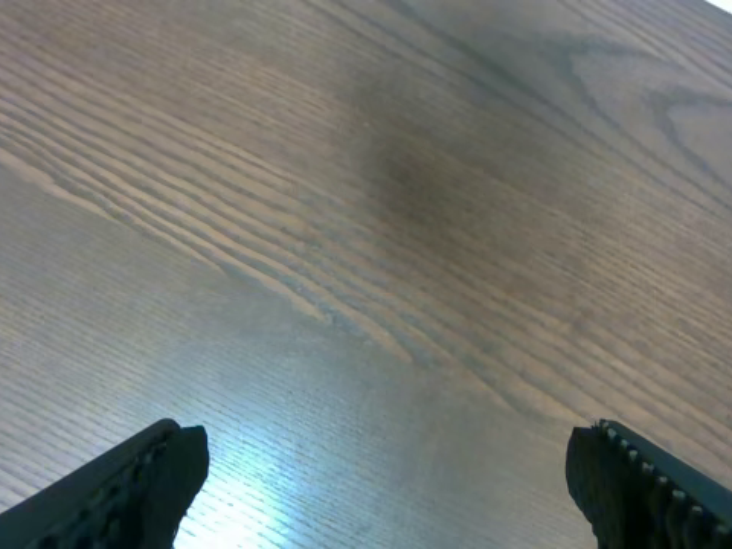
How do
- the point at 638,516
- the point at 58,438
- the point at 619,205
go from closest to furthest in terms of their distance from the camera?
the point at 638,516 → the point at 58,438 → the point at 619,205

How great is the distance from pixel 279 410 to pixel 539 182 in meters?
0.24

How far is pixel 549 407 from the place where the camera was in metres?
0.33

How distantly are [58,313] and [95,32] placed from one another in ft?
0.64

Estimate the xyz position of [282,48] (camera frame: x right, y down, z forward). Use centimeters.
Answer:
(-5.8, -16.0, 35.3)

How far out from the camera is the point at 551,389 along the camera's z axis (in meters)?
0.33

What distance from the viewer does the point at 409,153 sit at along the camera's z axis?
0.35 metres

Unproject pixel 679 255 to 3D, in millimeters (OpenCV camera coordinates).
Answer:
(227, -14, 346)

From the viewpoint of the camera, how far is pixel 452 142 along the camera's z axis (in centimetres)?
34.9

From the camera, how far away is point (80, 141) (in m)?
0.34

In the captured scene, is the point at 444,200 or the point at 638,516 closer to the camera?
the point at 638,516

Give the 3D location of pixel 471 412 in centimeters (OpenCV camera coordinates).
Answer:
(7.1, 9.2, 32.6)

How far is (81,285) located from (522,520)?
0.33m

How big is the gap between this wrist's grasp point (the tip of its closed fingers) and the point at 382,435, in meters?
0.24

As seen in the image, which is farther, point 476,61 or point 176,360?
point 476,61

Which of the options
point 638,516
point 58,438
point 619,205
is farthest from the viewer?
point 619,205

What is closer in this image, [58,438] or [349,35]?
[58,438]

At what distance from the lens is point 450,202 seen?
34.4 cm

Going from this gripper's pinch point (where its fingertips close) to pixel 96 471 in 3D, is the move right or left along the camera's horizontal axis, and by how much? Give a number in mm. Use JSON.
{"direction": "left", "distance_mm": 42}

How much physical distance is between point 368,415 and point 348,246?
11.2cm

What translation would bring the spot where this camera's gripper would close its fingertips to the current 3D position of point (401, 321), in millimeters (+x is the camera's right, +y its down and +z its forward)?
(21, -3, 237)

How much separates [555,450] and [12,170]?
405 mm

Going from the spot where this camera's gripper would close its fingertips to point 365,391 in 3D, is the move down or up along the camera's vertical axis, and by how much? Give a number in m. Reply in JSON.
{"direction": "down", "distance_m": 0.042}

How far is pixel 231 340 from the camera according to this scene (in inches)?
12.81

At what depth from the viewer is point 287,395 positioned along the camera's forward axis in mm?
323

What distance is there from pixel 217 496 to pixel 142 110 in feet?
0.85

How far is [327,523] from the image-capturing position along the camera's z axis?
31.4 cm
